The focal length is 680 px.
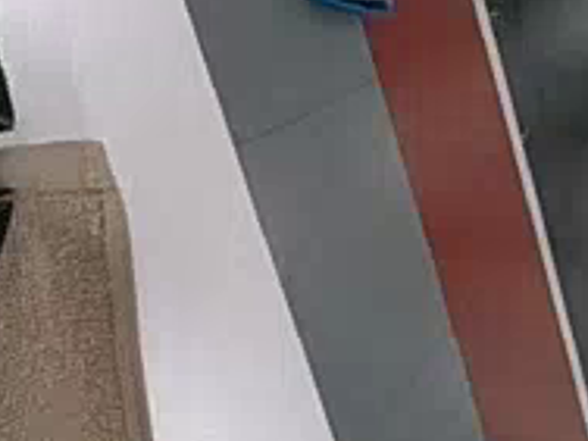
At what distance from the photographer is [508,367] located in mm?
2546

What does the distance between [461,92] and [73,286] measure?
2368mm

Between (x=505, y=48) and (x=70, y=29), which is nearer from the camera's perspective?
(x=70, y=29)

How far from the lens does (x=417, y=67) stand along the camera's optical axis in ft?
7.28

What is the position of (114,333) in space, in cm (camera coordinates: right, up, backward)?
(-7.1, -4.4, -26.8)

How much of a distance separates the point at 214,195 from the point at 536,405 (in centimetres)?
265.3

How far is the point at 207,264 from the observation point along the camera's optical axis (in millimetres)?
325

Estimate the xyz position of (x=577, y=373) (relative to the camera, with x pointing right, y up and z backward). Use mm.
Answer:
(1204, -649, -3068)

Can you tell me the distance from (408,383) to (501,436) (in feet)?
2.09

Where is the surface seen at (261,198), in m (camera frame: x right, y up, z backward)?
(-0.079, 0.053, -1.576)

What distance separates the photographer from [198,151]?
325 millimetres

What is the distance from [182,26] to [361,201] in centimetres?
159.5

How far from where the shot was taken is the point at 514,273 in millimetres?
2665

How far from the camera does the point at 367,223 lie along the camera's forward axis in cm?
191.0

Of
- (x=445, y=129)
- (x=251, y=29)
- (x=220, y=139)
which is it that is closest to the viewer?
(x=220, y=139)

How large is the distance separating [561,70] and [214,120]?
133.58 inches

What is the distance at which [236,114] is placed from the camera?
5.007 feet

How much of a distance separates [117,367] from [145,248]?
53 mm

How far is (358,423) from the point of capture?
5.937 ft

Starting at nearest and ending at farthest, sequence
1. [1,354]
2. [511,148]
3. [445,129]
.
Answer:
1. [1,354]
2. [445,129]
3. [511,148]

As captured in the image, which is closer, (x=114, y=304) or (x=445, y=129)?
(x=114, y=304)

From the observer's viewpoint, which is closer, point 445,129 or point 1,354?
point 1,354

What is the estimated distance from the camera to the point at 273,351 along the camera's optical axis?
356mm
